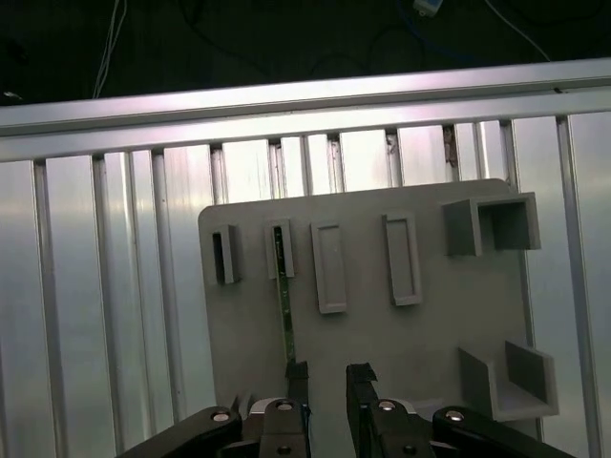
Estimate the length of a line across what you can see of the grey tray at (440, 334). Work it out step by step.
Physical span ≈ 20.7 cm
Edges: (211, 338), (523, 305)
Span in pixels = sqrt((523 - 211)^2 + (338 - 305)^2) = 314 px
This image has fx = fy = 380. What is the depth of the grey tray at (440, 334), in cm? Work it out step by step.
Depth = focal length * physical span / span in pixels = 380 * 20.7 / 314 = 25.1 cm
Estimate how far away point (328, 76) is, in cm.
107.8
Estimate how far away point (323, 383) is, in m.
0.245
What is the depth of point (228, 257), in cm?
22.5
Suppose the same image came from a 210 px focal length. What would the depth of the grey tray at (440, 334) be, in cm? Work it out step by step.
Depth = focal length * physical span / span in pixels = 210 * 20.7 / 314 = 13.8 cm
